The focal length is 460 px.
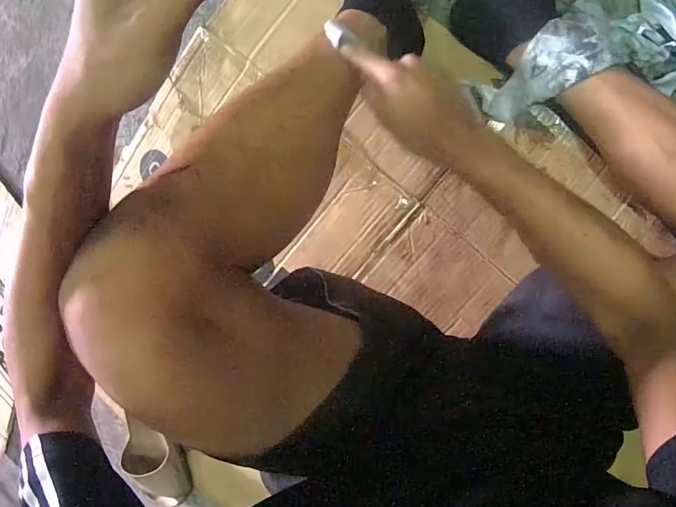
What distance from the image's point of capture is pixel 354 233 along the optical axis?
1.986ft

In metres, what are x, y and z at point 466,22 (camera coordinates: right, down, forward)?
(0.168, -0.292, 0.521)

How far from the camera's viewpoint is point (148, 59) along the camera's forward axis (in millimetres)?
175

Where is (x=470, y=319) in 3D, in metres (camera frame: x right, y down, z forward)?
(0.174, 0.091, 0.589)

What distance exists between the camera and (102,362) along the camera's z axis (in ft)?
0.800

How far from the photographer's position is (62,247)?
0.237 metres

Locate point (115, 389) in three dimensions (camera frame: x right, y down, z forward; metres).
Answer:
(-0.134, 0.087, 0.251)

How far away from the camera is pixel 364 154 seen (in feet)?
1.925

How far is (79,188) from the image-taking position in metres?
0.224

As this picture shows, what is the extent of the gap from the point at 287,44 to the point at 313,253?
28.2 cm

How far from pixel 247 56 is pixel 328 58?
23.2cm

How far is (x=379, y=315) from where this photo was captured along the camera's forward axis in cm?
43.3

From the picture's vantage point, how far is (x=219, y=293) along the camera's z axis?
28.2 cm

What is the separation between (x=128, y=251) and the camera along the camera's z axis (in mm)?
245
